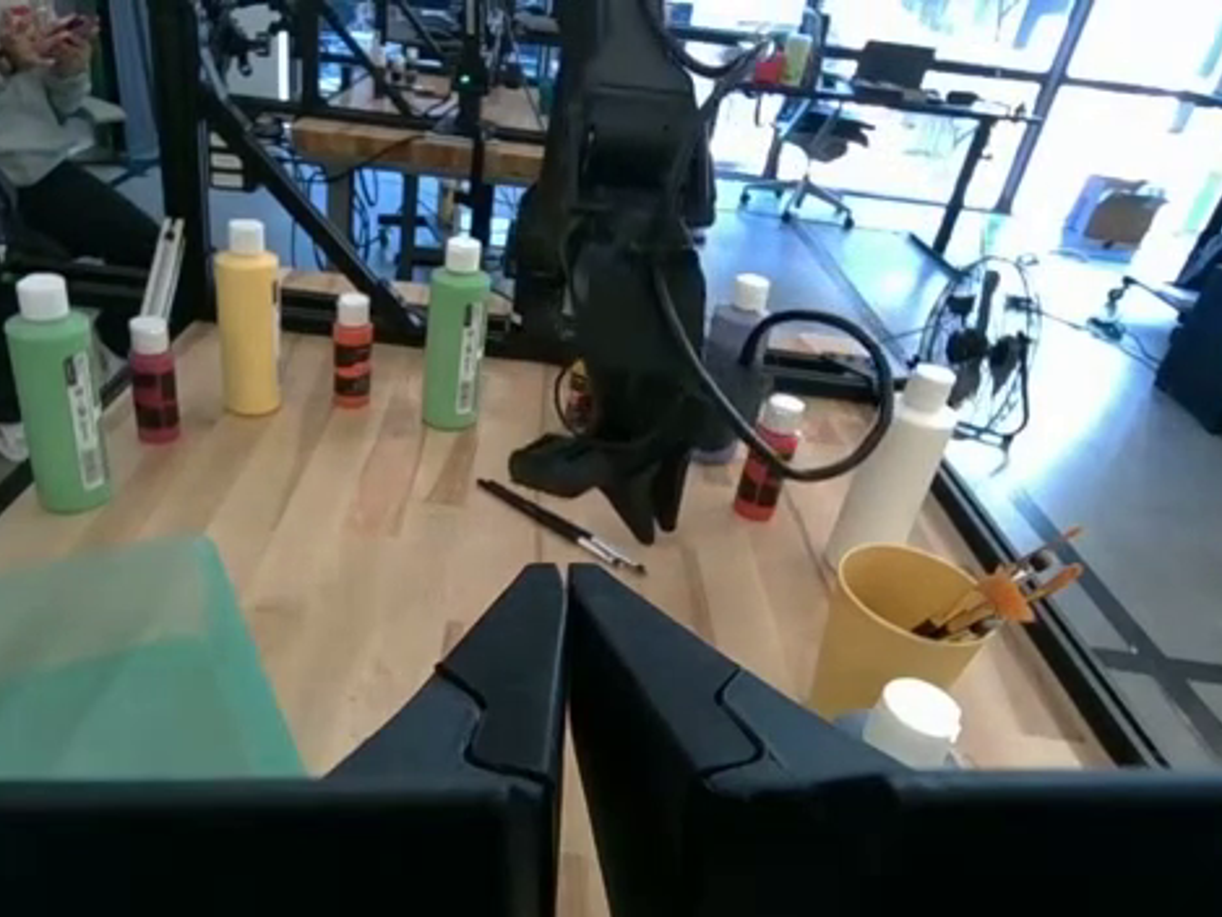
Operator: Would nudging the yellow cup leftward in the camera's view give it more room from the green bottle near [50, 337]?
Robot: No
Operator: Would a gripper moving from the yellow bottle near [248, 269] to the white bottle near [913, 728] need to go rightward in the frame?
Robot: Yes
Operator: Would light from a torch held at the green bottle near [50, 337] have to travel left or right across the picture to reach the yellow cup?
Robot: Right
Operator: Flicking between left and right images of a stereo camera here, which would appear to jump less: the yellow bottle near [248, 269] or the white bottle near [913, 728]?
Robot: The yellow bottle
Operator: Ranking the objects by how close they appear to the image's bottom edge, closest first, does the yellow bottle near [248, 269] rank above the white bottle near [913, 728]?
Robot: No
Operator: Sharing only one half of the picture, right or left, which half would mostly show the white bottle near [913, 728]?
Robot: Right
